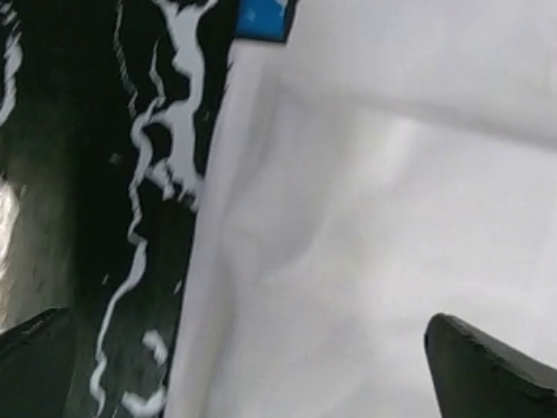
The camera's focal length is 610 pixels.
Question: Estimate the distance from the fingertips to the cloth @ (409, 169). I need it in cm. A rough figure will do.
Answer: 8 centimetres.

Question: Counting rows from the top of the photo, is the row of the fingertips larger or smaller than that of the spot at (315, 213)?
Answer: Larger.

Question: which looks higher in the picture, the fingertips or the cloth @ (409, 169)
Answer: The cloth @ (409, 169).

